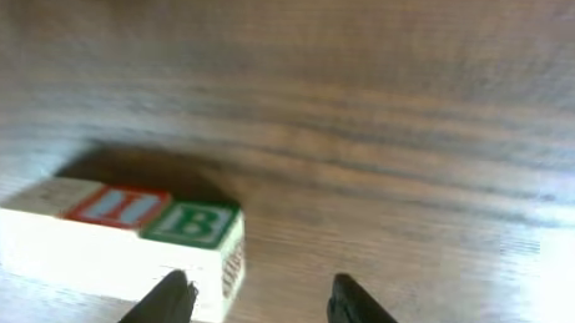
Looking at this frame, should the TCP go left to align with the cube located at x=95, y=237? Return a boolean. true
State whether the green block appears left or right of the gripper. left
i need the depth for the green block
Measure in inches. 5.7 inches
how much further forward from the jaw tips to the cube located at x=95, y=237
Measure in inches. 1.7 inches
